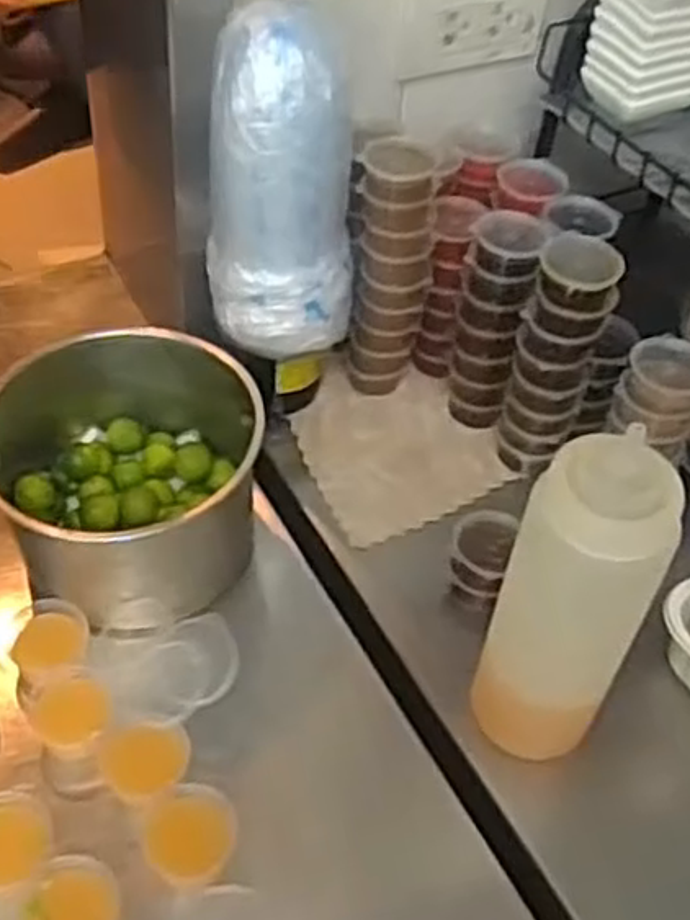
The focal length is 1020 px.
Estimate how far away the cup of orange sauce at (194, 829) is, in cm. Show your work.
Edge pixels: (188, 782), (188, 889)
True size ~ 5.8 cm
Size in the image = 889 - 782 = 107 px
Depth = focal length * true size / size in the image = 1020 * 5.8 / 107 = 55.3 cm
